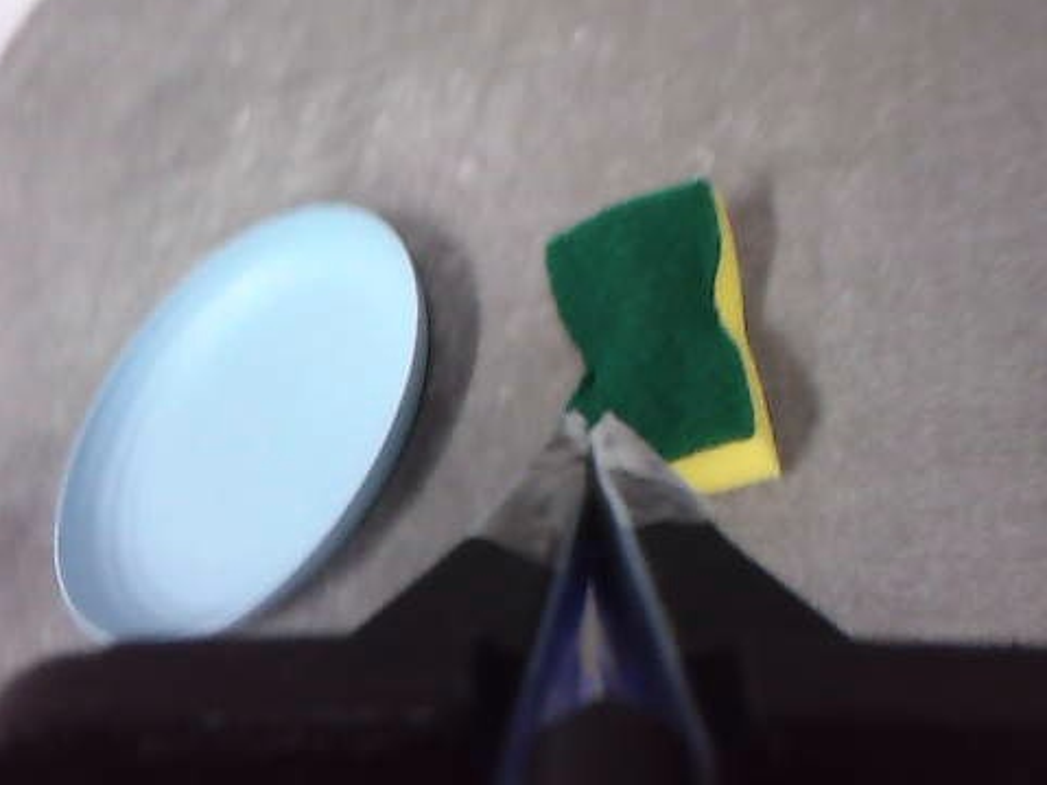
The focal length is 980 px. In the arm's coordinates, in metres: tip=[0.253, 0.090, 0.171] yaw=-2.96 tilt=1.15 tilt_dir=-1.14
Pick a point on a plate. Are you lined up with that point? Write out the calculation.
Plate: pixel (243, 420)
Spot straight below the gripper: (905, 751)
Gap right in the picture ~ -0.258 m
Gap up in the picture ~ 0.163 m
Picture right, in the arm's axes = (cos(yaw), sin(yaw)) = (cos(-2.96), sin(-2.96)) = (-0.984, -0.181)
Picture up, in the arm's axes = (-sin(yaw), cos(yaw)) = (0.181, -0.984)
Move = gap right * picture right + gap up * picture up = -0.258 * (-0.984, -0.181) + 0.163 * (0.181, -0.984) = (0.283, -0.114) m
Target = tip + move = (0.253, 0.090) + (0.283, -0.114) = (0.536, -0.024) m
Length of the move = sqrt(0.283**2 + (-0.114)**2) = 0.305 m
Lined up (within 0.02 m)? 0.305 >= 0.02, so no
